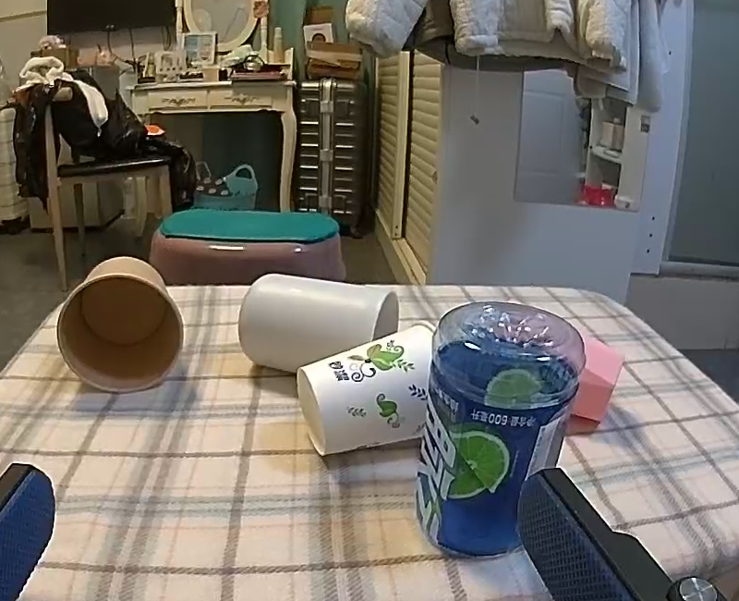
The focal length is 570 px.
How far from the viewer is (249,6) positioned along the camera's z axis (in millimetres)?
2458

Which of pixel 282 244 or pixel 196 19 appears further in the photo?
pixel 196 19

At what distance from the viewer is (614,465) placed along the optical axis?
32.7 cm

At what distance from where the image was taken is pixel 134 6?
7.882 feet

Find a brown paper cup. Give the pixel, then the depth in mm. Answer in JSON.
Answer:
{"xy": [119, 325], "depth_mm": 414}

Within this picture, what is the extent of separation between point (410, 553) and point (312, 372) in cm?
11.4

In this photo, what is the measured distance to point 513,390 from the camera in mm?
229

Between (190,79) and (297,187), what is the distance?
0.69m

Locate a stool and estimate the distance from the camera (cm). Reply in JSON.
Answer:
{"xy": [247, 241], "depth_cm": 89.1}

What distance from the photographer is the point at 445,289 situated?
1.949ft

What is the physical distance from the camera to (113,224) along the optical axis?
2597 mm

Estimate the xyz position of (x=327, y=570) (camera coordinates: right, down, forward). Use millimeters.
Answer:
(-17, 125, 244)

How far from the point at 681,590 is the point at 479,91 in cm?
135.9

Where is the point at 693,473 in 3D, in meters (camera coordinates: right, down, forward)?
(0.217, 0.110, 0.318)

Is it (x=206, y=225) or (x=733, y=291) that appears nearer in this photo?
(x=206, y=225)

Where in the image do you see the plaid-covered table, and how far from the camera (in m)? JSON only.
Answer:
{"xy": [214, 509], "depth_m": 0.275}

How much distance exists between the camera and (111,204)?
2591mm

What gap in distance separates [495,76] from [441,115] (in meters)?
0.17

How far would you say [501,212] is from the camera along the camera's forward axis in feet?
4.67

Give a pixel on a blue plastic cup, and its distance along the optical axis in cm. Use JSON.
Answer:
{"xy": [496, 431], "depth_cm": 23.3}

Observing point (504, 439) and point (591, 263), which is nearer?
point (504, 439)

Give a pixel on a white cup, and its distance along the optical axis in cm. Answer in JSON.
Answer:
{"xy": [316, 320], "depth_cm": 38.3}
